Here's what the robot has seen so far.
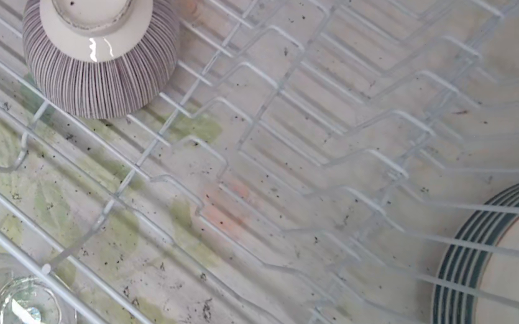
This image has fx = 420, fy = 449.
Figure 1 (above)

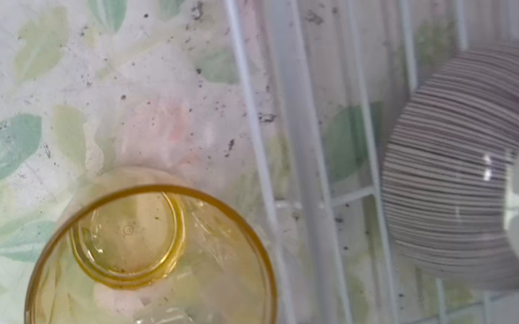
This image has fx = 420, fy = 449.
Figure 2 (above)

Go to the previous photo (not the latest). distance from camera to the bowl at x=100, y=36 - 23.0 centimeters.
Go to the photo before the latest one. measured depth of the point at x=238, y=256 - 30.7 centimeters.
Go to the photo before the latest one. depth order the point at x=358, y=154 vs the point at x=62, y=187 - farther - The point at x=358, y=154.
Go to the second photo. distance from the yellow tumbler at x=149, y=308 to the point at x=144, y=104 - 10.7 centimeters.
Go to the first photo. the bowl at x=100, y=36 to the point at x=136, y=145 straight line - 9.1 centimeters.
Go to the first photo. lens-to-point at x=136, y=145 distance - 30.1 centimeters.
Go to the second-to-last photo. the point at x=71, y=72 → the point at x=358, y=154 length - 21.3 centimeters.
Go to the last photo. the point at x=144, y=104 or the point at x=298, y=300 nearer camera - The point at x=144, y=104.
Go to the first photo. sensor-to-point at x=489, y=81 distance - 38.4 centimeters.
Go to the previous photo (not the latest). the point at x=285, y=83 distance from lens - 34.1 centimeters.
